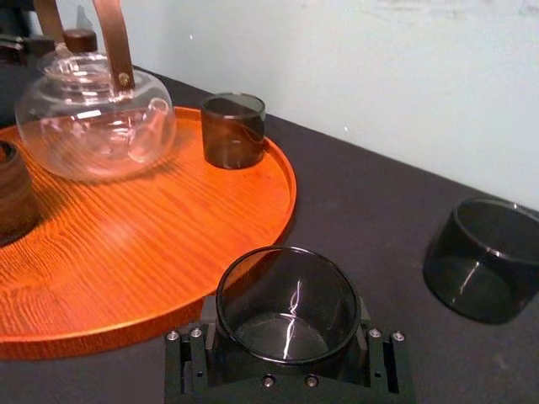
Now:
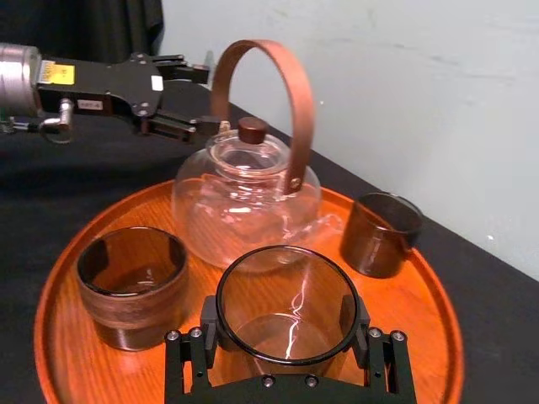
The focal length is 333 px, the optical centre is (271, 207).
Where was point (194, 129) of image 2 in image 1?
[20, 46]
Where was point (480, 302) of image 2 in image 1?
[328, 174]
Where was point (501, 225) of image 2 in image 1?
[350, 115]
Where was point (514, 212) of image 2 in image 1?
[356, 100]
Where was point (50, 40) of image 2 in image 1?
out of view
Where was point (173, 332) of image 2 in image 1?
on the gripper
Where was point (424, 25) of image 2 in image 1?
out of view
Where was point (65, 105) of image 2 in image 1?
out of view
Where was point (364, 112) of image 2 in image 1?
[226, 36]
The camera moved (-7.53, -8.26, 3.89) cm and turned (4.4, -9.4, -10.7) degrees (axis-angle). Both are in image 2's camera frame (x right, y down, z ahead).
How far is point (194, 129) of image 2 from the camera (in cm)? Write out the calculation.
Match in image 1: (20, 46)
Lens distortion: small
Corrected for the turn = (20, 46) rotated by (-4.4, 9.4, 10.7) degrees = (130, 56)
Parallax in y = 56 − 129 = -73 px
Pixels from centre = 56 − 207 = -151 px
Depth = (focal length × move down − pixels from centre × move ahead) ÷ parallax = (333 × (-8.26) − (-151) × 3.89) ÷ (-73) = (-2750.58 − (-587.39)) ÷ (-73) = -2163.19 ÷ (-73) = 29.6 cm
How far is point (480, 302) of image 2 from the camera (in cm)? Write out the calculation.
Match in image 1: (328, 174)
Lens distortion: small
Corrected for the turn = (328, 174) rotated by (-4.4, 9.4, 10.7) degrees = (389, 216)
Parallax in x = 389 − 480 = -91 px
Pixels from centre = 389 − 271 = 118 px
Depth = (focal length × move right − pixels from centre × move ahead) ÷ parallax = (333 × (-7.53) − 118 × 3.89) ÷ (-91) = (-2507.49 − 459.02) ÷ (-91) = -2966.51 ÷ (-91) = 32.6 cm
